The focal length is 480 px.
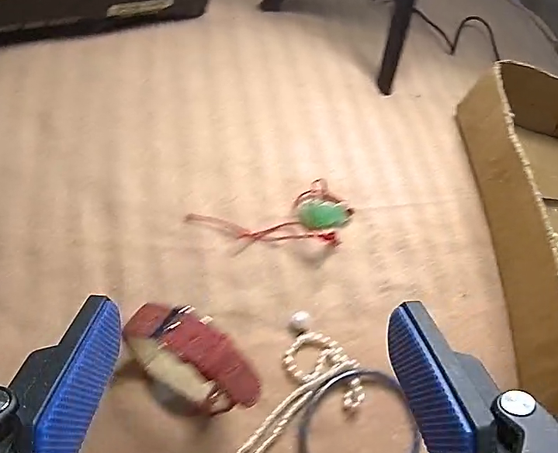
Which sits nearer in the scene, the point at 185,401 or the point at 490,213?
the point at 185,401

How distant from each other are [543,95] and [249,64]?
255mm

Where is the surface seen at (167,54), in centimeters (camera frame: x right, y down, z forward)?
(-7.8, -12.0, 31.3)

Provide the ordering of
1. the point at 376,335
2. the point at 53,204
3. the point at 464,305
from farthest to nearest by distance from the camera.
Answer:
the point at 464,305, the point at 376,335, the point at 53,204

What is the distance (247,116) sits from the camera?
308 mm

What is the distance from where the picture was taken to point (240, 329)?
0.242 m

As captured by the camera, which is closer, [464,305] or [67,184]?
[67,184]

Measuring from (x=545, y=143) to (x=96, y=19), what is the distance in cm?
39.7

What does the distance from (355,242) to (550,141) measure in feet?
0.844

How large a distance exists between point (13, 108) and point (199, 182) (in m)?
0.126

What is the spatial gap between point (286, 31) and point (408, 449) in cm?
31.4

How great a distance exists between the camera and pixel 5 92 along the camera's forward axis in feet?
0.848

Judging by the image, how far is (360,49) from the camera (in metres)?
0.383

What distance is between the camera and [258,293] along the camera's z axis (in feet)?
0.833

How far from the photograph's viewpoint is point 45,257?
22.5cm

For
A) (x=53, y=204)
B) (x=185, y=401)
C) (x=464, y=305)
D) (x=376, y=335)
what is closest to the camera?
(x=185, y=401)

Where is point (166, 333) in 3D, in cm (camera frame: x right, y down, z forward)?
(-4.3, 4.2, 18.0)

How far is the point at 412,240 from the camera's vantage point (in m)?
0.301

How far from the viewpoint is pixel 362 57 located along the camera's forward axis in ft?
1.242

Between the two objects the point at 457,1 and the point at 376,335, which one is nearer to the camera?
the point at 376,335

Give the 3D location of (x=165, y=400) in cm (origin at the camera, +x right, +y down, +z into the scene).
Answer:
(-5.3, 8.4, 21.4)

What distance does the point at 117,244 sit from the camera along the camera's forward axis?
0.241m

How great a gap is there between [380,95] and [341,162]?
0.285 feet
